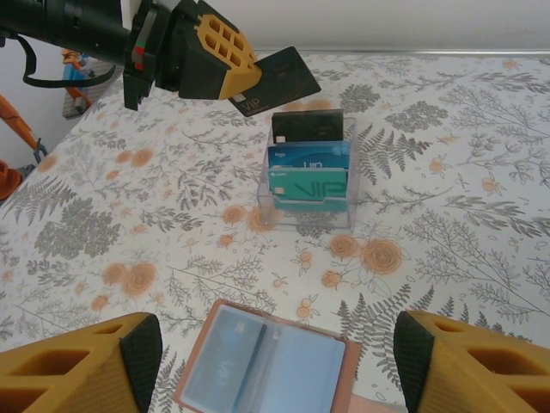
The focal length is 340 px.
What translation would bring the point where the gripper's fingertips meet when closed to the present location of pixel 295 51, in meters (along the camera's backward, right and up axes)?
(-0.179, 0.015, 0.159)

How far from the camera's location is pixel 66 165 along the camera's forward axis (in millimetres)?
606

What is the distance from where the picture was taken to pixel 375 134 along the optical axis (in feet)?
1.455

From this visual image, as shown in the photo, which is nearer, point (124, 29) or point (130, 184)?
point (124, 29)

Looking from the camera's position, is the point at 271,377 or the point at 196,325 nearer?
the point at 271,377

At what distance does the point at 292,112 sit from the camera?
39.8 centimetres

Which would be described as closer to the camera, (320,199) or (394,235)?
(394,235)

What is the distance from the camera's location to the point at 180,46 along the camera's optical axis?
9.77 inches

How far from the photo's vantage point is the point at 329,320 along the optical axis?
0.331m

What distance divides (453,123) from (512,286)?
210mm

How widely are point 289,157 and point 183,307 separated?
0.210m

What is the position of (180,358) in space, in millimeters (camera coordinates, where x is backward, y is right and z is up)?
(-351, -100, -159)

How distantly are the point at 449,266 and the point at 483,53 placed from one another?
33.0 cm

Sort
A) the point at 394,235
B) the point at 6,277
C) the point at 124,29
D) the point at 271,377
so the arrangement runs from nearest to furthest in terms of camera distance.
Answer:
the point at 124,29 → the point at 271,377 → the point at 394,235 → the point at 6,277

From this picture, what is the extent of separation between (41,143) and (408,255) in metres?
0.750

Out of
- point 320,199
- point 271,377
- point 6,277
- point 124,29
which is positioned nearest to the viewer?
point 124,29

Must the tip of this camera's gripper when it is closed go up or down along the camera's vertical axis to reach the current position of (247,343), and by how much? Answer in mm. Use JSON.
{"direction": "down", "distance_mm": 100}

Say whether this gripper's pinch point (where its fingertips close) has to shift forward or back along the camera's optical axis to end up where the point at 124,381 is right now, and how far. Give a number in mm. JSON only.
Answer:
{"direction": "back", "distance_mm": 19}

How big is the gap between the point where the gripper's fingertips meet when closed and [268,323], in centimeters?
25.7

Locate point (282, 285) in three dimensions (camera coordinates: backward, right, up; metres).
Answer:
(-0.365, 0.007, -0.085)

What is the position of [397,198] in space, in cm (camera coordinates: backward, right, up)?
(-38.3, 13.8, 0.8)

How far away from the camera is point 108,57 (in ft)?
0.838

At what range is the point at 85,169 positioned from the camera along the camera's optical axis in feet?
1.911

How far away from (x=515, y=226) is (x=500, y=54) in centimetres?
27.2

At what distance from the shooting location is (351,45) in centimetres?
60.7

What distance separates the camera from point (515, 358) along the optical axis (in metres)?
0.069

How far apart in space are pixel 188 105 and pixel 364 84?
0.304 metres
